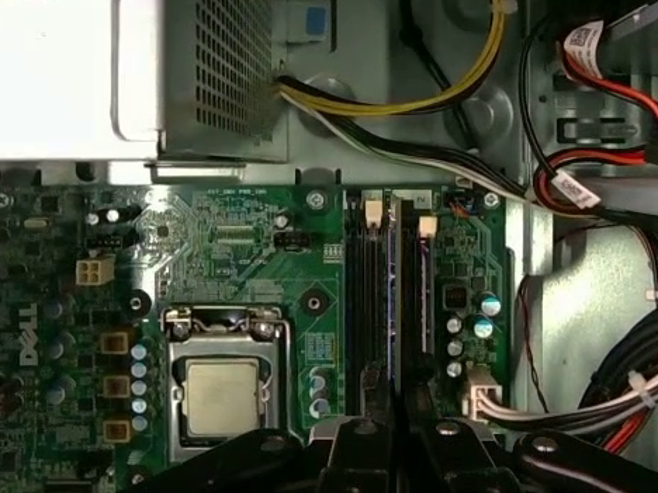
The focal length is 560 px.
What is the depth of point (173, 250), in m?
0.23
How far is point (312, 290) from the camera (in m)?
0.23
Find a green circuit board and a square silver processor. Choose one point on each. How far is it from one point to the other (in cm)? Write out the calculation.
Green circuit board: at (198, 245), depth ≈ 23.3 cm
Square silver processor: at (220, 406), depth ≈ 22.7 cm
Offset in the image plane ≈ 6.6 cm
Depth offset = 23.3 - 22.7 = 0.6 cm
Total distance = √(offset in the image plane² + depth offset²) = √(6.6² + 0.6²) = 6.6 cm
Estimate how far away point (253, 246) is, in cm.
23.3
